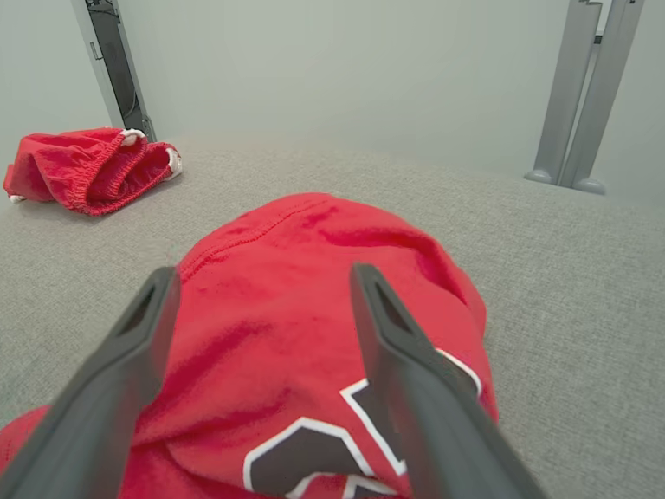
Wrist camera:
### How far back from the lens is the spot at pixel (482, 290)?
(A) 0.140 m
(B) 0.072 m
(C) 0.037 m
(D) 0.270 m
D

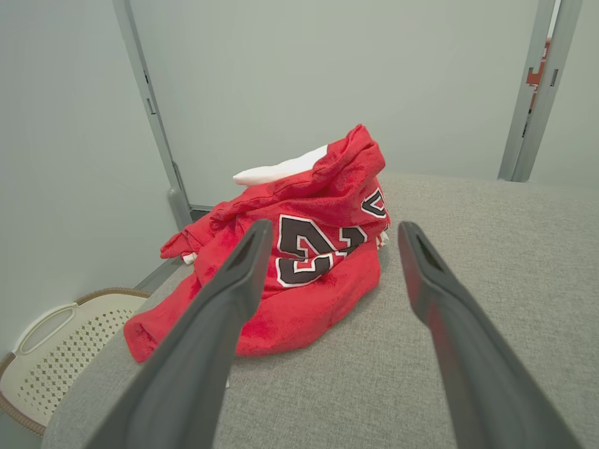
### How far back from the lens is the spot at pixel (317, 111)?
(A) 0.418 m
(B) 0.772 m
B

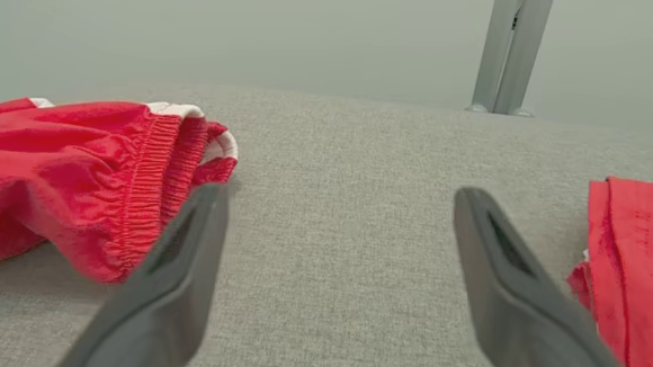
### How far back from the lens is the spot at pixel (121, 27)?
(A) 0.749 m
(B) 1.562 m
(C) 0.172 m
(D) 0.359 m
A

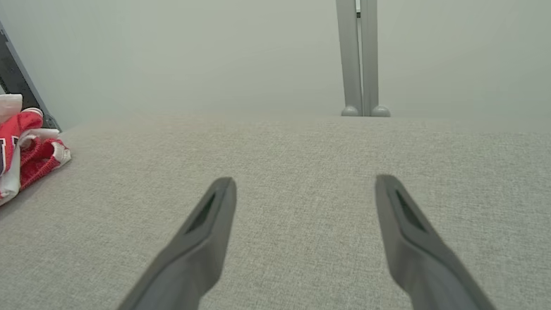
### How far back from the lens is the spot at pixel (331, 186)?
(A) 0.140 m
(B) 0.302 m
B

